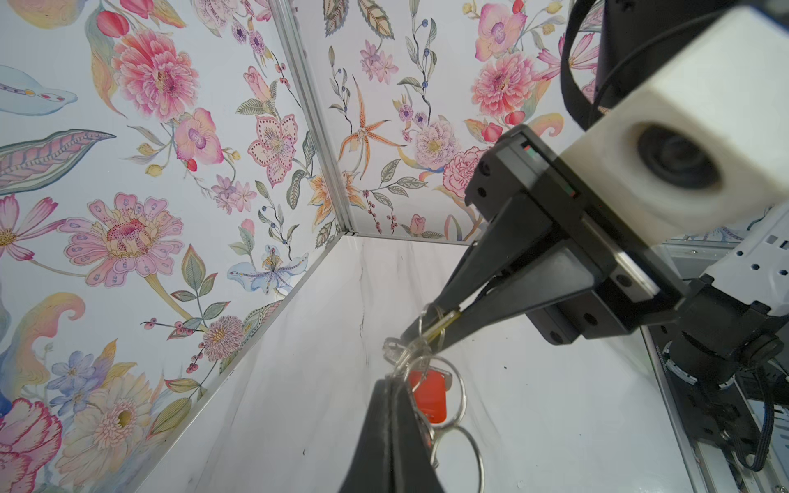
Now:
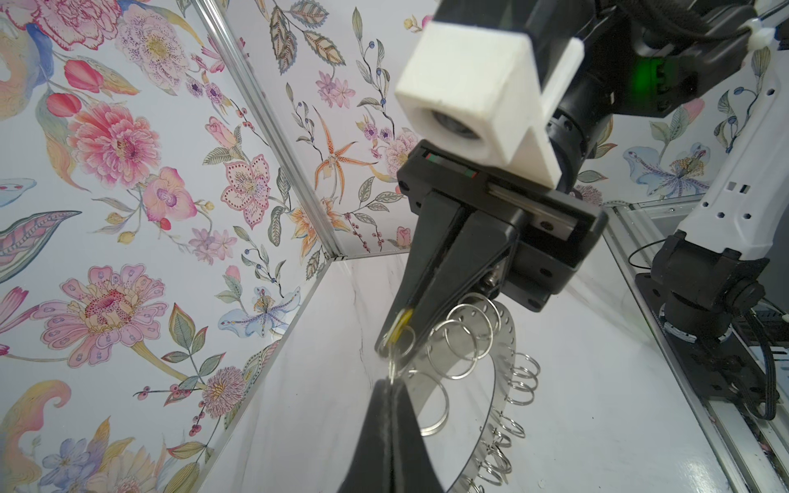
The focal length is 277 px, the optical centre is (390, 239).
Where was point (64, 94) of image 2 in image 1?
[114, 13]
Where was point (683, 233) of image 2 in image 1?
[710, 278]
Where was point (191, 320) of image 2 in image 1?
[203, 263]
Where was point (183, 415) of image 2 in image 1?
[183, 352]
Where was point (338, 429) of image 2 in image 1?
[329, 395]
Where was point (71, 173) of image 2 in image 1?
[111, 96]
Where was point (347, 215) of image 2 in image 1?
[365, 192]
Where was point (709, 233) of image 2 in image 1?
[739, 282]
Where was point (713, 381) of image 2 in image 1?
[705, 424]
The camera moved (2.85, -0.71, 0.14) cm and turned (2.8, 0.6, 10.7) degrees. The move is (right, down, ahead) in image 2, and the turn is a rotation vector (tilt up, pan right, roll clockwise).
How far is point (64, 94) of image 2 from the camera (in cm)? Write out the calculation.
Match in image 1: (114, 13)
Lens distortion: small, but non-square pixels can throw off triangulation
Depth ≈ 41.6 cm
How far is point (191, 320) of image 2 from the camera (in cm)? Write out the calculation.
Match in image 1: (203, 263)
Lens distortion: small
Corrected for the turn = (203, 263) rotated by (-2.8, -0.6, -10.7) degrees = (206, 312)
Parallax in x = 206 - 191 = 15 px
Pixels from centre = 206 - 390 = -184 px
Depth = (focal length · move right - pixels from centre · move ahead) / parallax = (277 · 2.85 - (-184) · 0.14) / 15 = (789.45 - (-25.76)) / 15 = 815.21 / 15 = 54.3 cm
